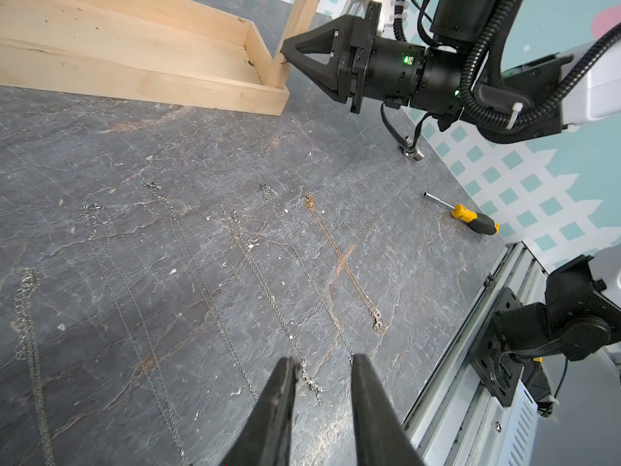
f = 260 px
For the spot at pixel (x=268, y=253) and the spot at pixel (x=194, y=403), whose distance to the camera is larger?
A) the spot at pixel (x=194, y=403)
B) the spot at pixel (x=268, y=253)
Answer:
B) the spot at pixel (x=268, y=253)
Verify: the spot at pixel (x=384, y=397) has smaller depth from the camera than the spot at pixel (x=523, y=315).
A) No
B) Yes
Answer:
B) Yes
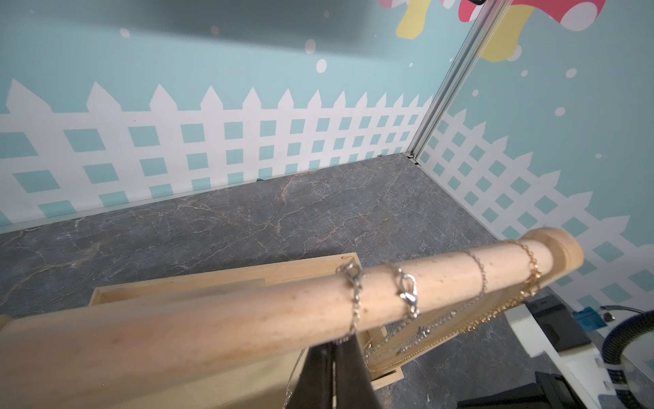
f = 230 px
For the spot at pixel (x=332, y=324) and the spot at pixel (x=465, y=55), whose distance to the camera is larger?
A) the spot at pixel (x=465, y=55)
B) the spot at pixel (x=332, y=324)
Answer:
A) the spot at pixel (x=465, y=55)
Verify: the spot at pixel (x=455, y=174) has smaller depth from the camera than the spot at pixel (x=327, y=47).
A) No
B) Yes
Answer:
A) No
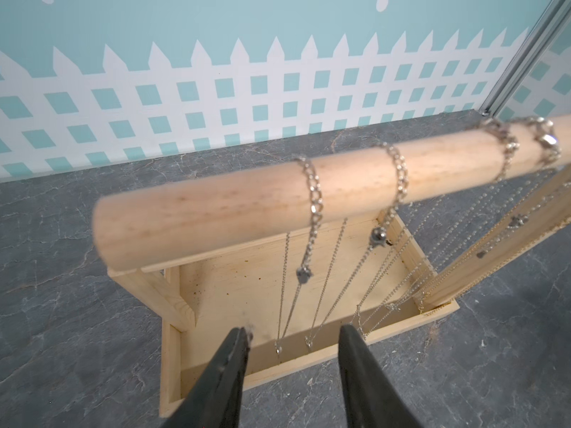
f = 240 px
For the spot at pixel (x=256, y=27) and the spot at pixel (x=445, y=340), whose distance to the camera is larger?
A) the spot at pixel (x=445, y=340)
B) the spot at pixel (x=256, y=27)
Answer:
B) the spot at pixel (x=256, y=27)
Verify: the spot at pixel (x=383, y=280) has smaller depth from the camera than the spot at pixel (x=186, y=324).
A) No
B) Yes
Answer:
A) No
